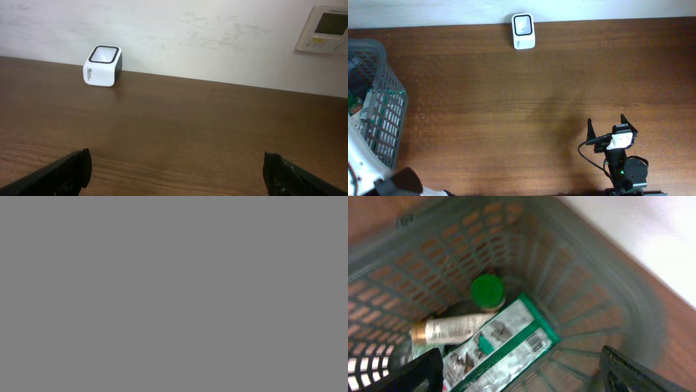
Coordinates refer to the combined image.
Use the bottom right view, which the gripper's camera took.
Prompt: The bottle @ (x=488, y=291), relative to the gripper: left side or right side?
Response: left

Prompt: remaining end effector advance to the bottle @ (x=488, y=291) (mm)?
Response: 259

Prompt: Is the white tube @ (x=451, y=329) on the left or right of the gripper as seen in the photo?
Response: left

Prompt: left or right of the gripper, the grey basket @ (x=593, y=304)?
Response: right

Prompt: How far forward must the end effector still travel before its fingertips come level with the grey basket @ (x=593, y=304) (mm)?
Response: 148

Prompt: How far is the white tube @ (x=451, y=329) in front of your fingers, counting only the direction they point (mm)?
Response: 224

